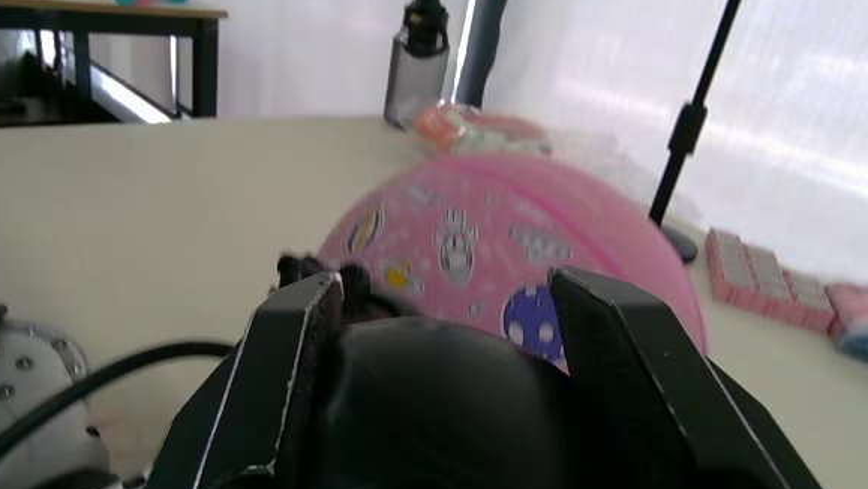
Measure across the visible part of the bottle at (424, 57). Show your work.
Physical size: about 8.5 cm
Opposite edges: (391, 53), (446, 61)
Size in pixels = sqrt((446 - 391)^2 + (61 - 53)^2) = 56 px
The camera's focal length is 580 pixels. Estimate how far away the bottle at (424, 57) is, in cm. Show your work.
Depth = focal length * physical size / size in pixels = 580 * 8.5 / 56 = 88.0 cm
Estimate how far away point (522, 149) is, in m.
0.71
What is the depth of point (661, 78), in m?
0.85
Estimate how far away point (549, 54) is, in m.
0.99
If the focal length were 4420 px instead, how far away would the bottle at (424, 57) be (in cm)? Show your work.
Depth = focal length * physical size / size in pixels = 4420 * 8.5 / 56 = 670.9 cm
